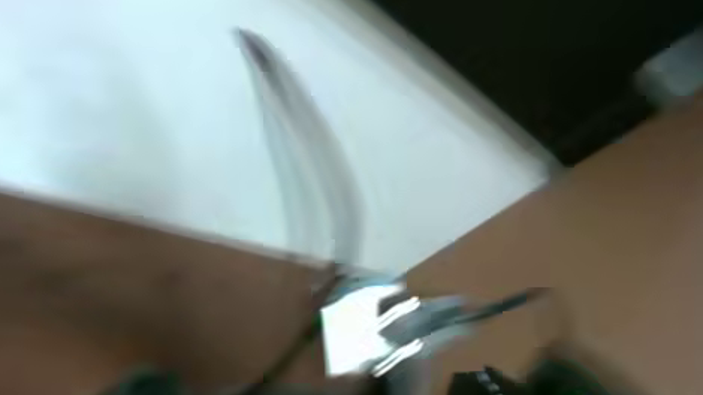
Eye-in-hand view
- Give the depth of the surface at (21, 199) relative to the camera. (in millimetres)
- Approx. 523 millimetres
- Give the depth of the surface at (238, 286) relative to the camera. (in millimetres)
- Approx. 712 millimetres
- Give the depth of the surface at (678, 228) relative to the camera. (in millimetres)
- Approx. 770 millimetres
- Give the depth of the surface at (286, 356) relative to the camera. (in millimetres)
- Approx. 700 millimetres
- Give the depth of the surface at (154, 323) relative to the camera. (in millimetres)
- Approx. 562 millimetres
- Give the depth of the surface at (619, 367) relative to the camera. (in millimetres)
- Approx. 763 millimetres
